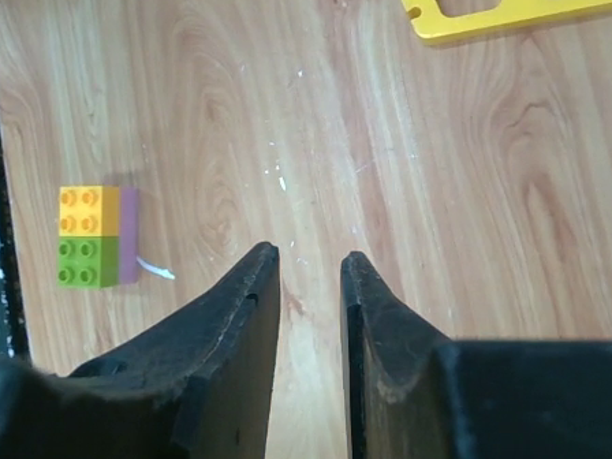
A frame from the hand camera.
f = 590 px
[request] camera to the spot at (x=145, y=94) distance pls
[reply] I'd estimate 40.2cm.
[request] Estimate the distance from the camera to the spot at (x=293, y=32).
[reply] About 36.8cm from the camera.
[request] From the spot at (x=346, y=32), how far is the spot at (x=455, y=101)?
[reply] That's roughly 8.1cm.
